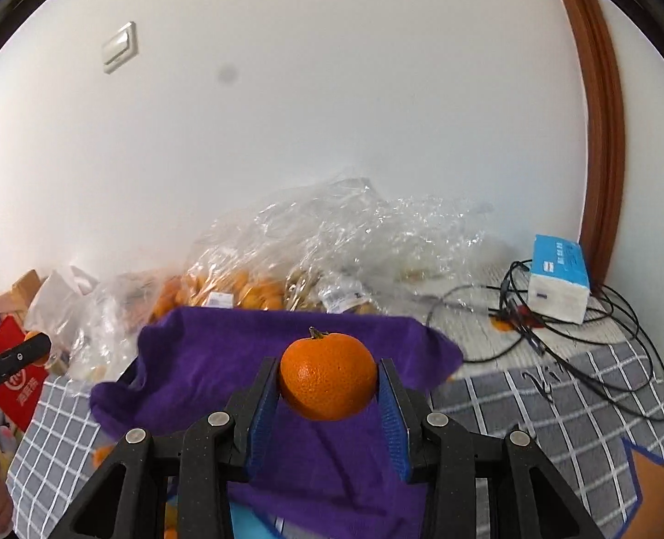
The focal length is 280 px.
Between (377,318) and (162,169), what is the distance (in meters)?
0.430

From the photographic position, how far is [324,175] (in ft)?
1.317

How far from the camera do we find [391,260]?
0.364 meters

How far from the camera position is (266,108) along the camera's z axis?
361 millimetres

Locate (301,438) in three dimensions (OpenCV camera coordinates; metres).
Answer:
(-0.026, 0.146, 0.215)

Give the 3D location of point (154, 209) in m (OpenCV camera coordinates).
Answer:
(-0.328, -0.118, 0.448)

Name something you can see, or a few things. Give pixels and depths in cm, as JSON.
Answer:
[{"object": "mandarin", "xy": [328, 376], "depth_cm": 9.4}]

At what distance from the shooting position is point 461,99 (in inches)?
12.80

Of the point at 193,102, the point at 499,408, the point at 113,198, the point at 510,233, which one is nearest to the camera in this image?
the point at 499,408

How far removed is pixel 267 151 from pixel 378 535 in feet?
1.499

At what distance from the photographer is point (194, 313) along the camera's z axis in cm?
36.2

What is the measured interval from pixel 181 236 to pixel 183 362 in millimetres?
250

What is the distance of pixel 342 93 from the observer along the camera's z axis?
34.4cm

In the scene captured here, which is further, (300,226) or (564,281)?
(300,226)

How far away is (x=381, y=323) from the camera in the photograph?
0.293 metres

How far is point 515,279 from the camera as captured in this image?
14.15 inches

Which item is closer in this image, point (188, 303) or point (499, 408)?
point (499, 408)

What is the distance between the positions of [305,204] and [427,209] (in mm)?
171
